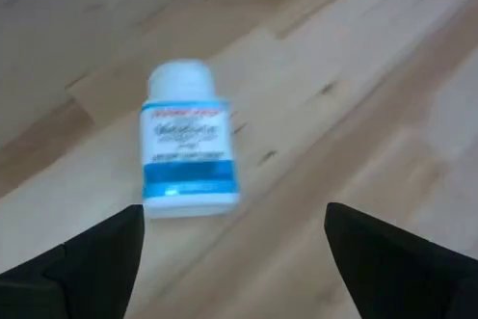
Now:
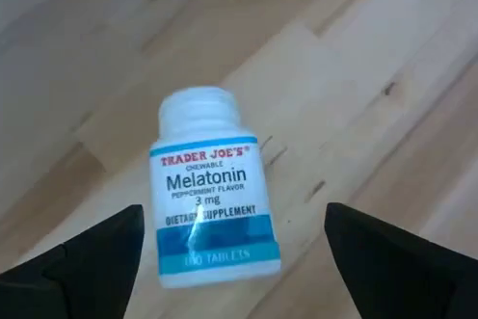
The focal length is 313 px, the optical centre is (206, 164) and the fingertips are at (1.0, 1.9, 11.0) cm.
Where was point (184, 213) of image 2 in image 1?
[167, 153]
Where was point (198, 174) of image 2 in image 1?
[180, 126]
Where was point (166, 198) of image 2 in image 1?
[153, 141]
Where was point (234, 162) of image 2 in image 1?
[209, 119]
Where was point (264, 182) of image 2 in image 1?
[230, 138]
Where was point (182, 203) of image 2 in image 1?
[166, 146]
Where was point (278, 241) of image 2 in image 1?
[237, 183]
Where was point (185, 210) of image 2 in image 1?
[168, 151]
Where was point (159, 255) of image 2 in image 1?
[144, 184]
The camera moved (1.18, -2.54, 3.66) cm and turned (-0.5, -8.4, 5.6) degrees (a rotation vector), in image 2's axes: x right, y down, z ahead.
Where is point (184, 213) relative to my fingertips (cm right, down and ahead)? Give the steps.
In image 1: (167, 153)
Lens distortion: small
With the camera's turn undone = (167, 153) rotated by (0.5, 8.4, -5.6) degrees = (212, 152)
Shift in y = 152 − 213 = -61 px
Pixels from centre = 152 − 164 = -12 px
Depth = (focal length × move down − pixels from centre × move ahead) / shift = (313 × (-2.54) − (-12) × 3.66) / (-61) = (-795.02 − (-43.92)) / (-61) = -751.1 / (-61) = 12.3 cm
Right of the camera = (x − centre x) × depth / focal length = (184 − 206) × 12.3 / 313 = -0.9 cm
Down from the camera = (y − centre y) × depth / focal length = (213 − 164) × 12.3 / 313 = 1.9 cm
Offset = (right, down, depth) − fingertips = (-0.9, 1.9, 12.3) − (1.0, 1.9, 11.0) = (-1.9, 0.0, 1.3) cm
Between the fingers? maybe
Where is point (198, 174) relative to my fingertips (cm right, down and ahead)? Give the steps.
In image 1: (180, 126)
Lens distortion: small
With the camera's turn undone = (180, 126) rotated by (0.5, 8.4, -5.6) degrees = (222, 124)
Shift in y = 124 − 174 = -50 px
Pixels from centre = 124 − 164 = -40 px
Depth = (focal length × move down − pixels from centre × move ahead) / shift = (313 × (-2.54) − (-40) × 3.66) / (-50) = (-795.02 − (-146.4)) / (-50) = -648.62 / (-50) = 13.0 cm
Right of the camera = (x − centre x) × depth / focal length = (198 − 206) × 13.0 / 313 = -0.3 cm
Down from the camera = (y − centre y) × depth / focal length = (174 − 164) × 13.0 / 313 = 0.4 cm
Offset = (right, down, depth) − fingertips = (-0.3, 0.4, 13.0) − (1.0, 1.9, 11.0) = (-1.3, -1.5, 2.0) cm
Between the fingers? no
